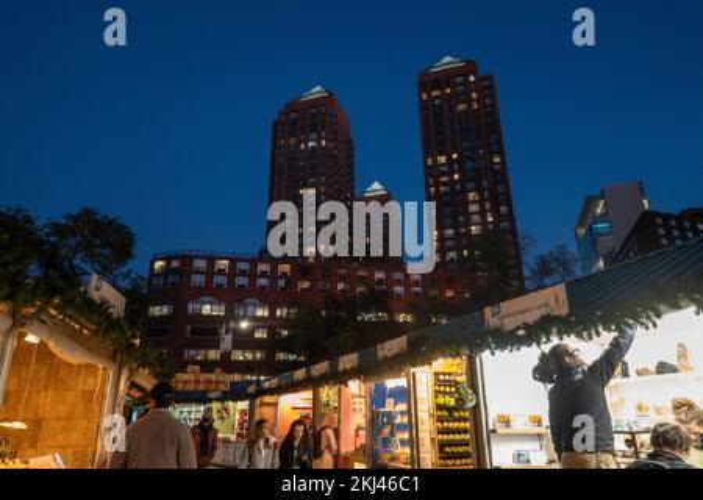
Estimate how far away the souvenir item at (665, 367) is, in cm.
674.8
